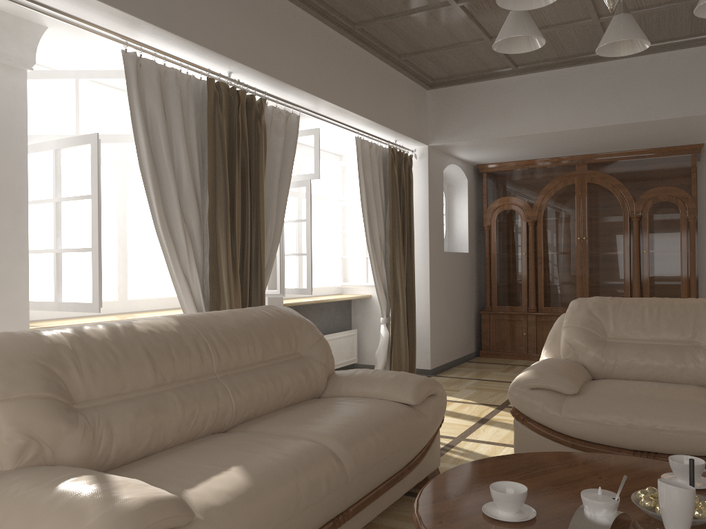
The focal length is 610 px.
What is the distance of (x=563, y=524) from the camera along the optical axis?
166cm

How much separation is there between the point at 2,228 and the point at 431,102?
168 inches

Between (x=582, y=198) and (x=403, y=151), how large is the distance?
2268 millimetres

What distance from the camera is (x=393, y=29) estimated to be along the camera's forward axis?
15.2 feet

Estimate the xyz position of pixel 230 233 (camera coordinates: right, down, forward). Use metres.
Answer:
(-0.73, -0.18, 3.63)

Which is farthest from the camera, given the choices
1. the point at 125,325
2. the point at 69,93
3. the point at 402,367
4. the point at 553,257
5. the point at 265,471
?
the point at 553,257

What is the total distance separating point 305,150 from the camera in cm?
600

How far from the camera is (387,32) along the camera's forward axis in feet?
15.5

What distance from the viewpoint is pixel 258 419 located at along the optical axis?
8.43 feet

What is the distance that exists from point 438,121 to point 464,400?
2749 mm

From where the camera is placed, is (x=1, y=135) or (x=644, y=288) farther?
(x=644, y=288)

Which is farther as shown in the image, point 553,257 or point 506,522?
point 553,257

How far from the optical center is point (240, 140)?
3.77 m

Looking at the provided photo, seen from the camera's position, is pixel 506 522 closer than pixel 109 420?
Yes

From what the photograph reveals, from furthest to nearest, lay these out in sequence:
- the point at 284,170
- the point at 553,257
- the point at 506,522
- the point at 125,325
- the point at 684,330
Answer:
the point at 553,257 → the point at 284,170 → the point at 684,330 → the point at 125,325 → the point at 506,522

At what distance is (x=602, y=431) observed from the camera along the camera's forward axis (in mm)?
2935

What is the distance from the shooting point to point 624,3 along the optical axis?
6.55ft

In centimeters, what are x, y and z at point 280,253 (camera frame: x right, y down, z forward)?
(-53, -8, 452)

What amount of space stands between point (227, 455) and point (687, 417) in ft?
6.81

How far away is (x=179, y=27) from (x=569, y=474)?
2.76 meters

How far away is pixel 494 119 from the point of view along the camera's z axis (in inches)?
228

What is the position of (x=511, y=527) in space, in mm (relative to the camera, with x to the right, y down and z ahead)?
(425, 709, 1644)

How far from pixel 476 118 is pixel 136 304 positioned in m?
3.57
